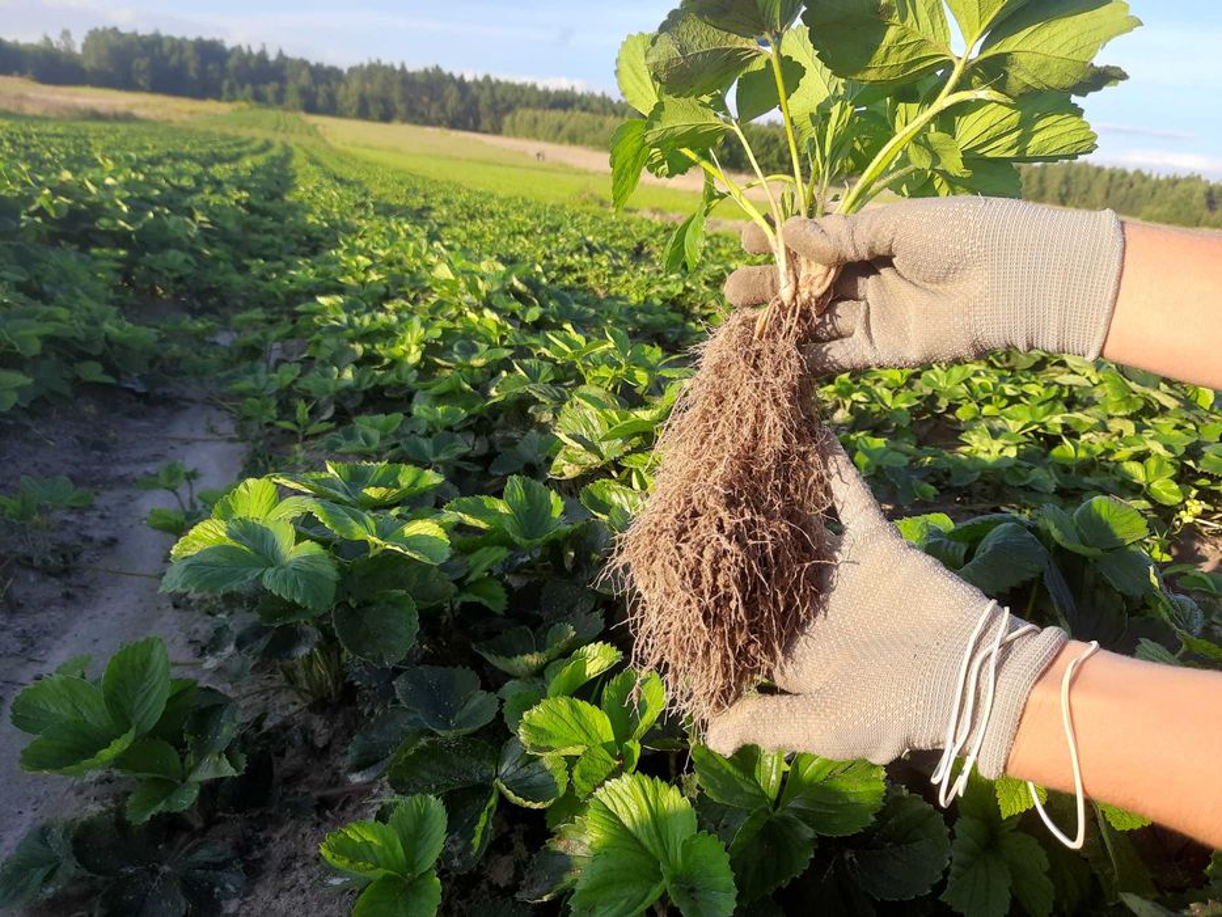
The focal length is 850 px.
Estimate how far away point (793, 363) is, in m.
0.47
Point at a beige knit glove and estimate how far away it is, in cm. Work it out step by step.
Pixel: (954, 280)
Edges: (726, 288), (1119, 277)
Size in pixels = √((1119 - 726)² + (288 - 277)²) = 393 px
Actual size ≈ 19.8 cm
Depth = focal length × actual size / size in pixels = 850 × 19.8 / 393 = 42.8 cm
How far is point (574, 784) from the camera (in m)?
0.41
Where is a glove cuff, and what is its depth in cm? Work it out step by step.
Pixel: (1051, 279)
Edges: (1030, 350), (1072, 211)
Size in pixels = √((1072 - 1030)² + (350 - 211)²) = 145 px
Actual size ≈ 6.7 cm
Depth = focal length × actual size / size in pixels = 850 × 6.7 / 145 = 39.3 cm
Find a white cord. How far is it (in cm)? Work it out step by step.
Pixel: (1072, 759)
Edges: (1064, 842), (1092, 641)
Size in pixels = √((1092 - 1064)² + (842 - 641)²) = 203 px
Actual size ≈ 7.6 cm
Depth = focal length × actual size / size in pixels = 850 × 7.6 / 203 = 31.8 cm
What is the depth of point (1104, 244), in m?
0.38
